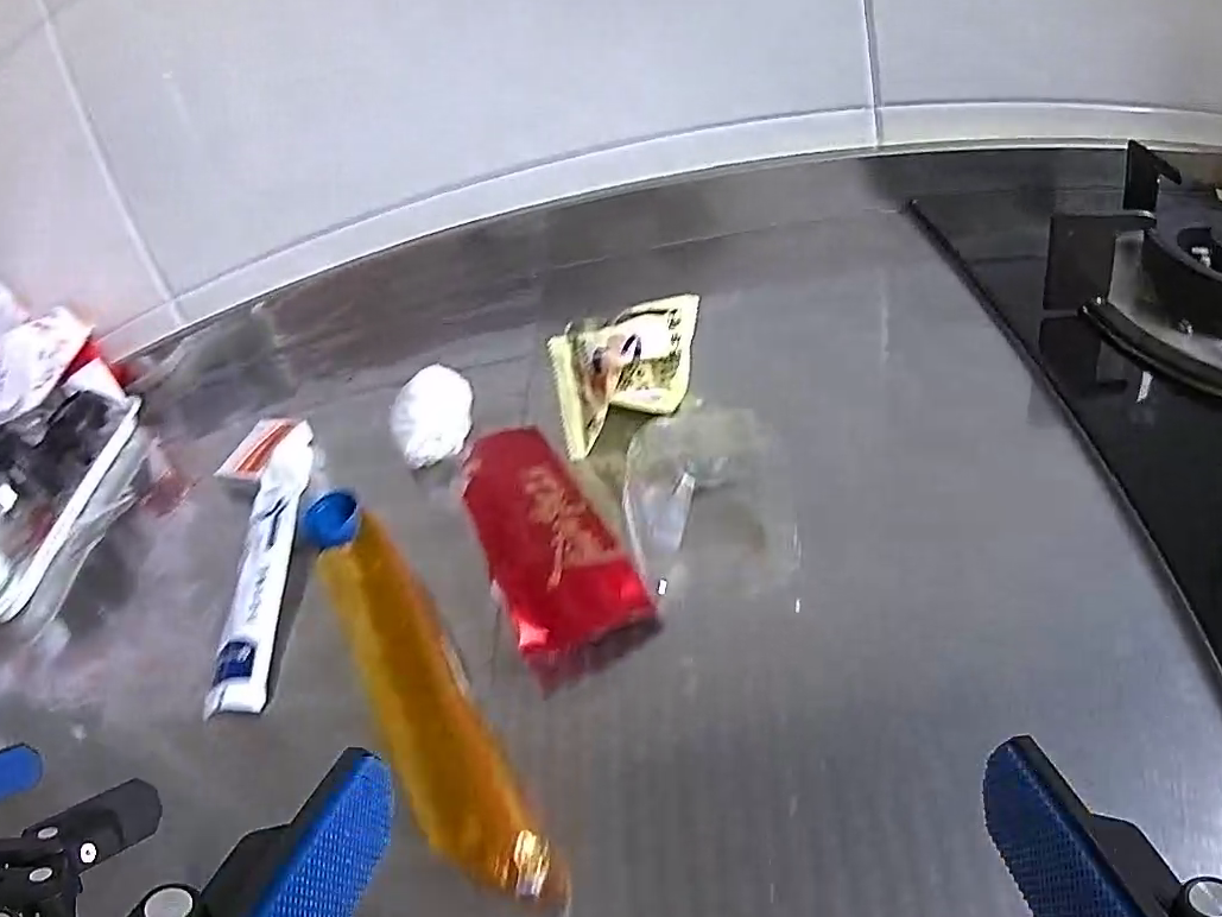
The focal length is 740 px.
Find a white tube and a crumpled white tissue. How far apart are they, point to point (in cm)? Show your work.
White tube: at (260, 580), depth ≈ 31.3 cm
Crumpled white tissue: at (432, 412), depth ≈ 35.0 cm
Offset in the image plane ≈ 11.5 cm
Depth offset = 35.0 - 31.3 = 3.7 cm
Straight-line distance = √(offset in the image plane² + depth offset²) = √(11.5² + 3.7²) = 12.1 cm
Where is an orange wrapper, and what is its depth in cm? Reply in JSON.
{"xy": [426, 702], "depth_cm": 24.6}
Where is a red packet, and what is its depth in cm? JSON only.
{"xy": [561, 541], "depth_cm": 29.4}
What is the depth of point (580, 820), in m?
0.227
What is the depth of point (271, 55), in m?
0.364
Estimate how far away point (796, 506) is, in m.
0.306
